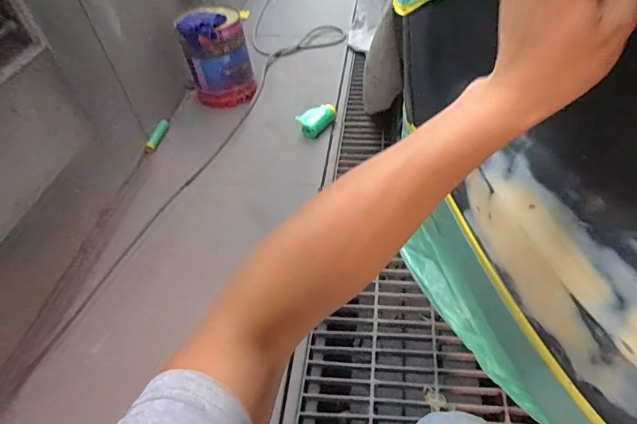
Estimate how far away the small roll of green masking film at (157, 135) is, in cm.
161.5
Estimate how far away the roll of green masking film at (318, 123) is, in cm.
165.3
